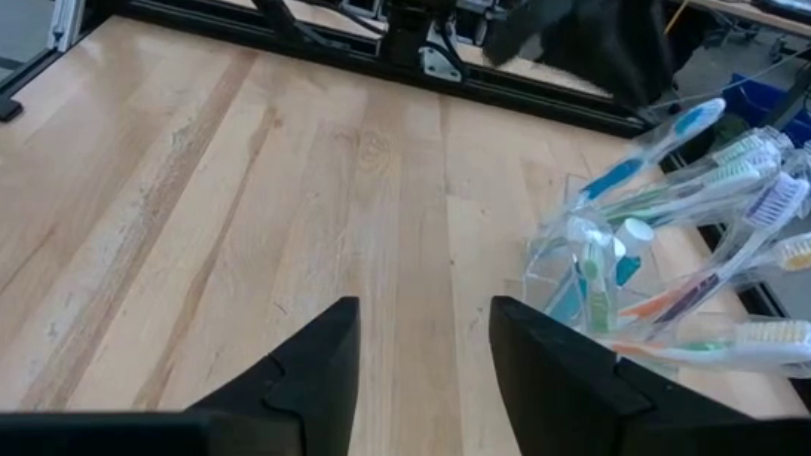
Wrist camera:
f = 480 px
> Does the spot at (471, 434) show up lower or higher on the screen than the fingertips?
Lower
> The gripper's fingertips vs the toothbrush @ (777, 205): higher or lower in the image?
Lower
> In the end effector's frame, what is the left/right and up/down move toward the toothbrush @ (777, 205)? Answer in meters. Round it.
Right 0.21 m / down 0.02 m
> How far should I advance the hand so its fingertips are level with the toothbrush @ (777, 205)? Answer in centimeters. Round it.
16 cm
